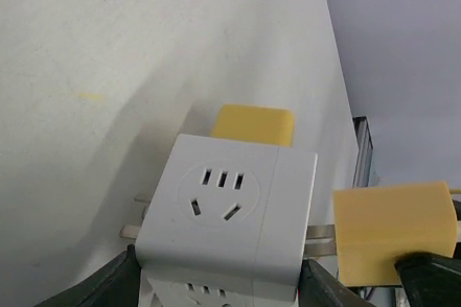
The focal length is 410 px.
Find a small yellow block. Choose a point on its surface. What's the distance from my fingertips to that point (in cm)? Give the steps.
Where the fingertips would meet: pixel (221, 264), depth ≈ 14.9 cm
Small yellow block: pixel (384, 223), depth ≈ 15.9 cm
Forward = object depth − fingertip depth = 15.9 − 14.9 = 1.0 cm
Right of the fingertips ≈ 6.3 cm
Down from the fingertips ≈ -1.4 cm
Total distance = √(forward² + right² + down²) = √(1.0² + 6.3² + (-1.4)²) = 6.5 cm
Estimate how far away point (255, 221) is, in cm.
14.6
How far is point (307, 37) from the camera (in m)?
0.45
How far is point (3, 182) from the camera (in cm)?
13.3
